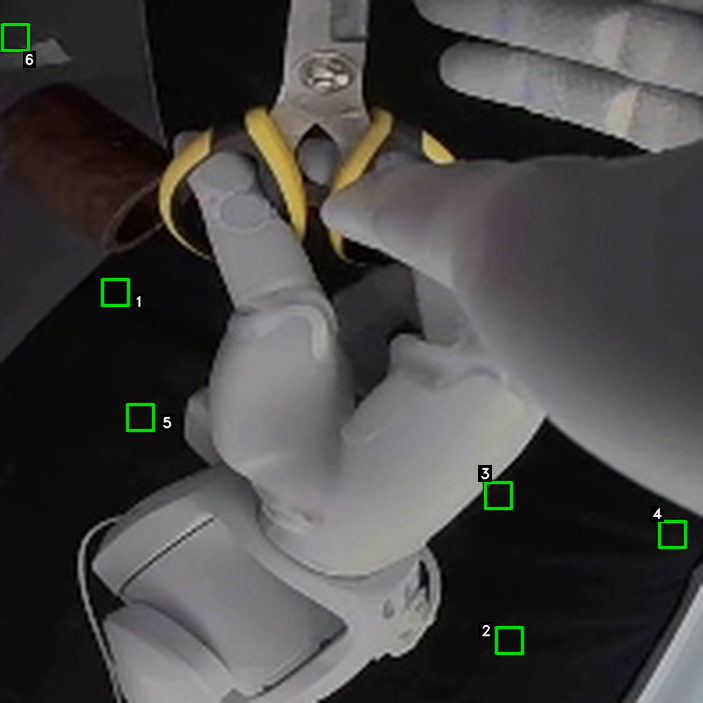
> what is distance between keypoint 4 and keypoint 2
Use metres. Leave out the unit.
0.53
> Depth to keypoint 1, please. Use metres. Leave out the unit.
1.19
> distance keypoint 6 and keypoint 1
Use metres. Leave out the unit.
0.99
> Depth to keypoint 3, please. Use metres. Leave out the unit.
1.35
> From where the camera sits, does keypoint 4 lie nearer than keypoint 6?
nope
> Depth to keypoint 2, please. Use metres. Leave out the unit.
1.29
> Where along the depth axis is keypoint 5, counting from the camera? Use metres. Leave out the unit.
1.16
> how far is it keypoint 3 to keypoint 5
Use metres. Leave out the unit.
0.78
